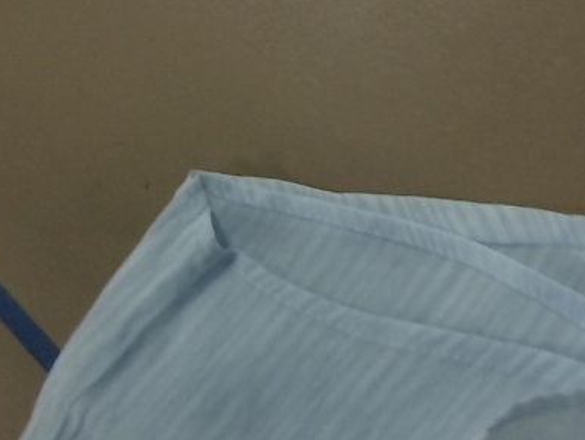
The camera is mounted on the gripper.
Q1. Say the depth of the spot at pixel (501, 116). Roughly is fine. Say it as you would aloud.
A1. Twenty-three centimetres.

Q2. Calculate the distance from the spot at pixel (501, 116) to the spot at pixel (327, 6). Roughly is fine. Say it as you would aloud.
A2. Seven centimetres.

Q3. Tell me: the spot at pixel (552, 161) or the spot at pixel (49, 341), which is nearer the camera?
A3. The spot at pixel (552, 161).

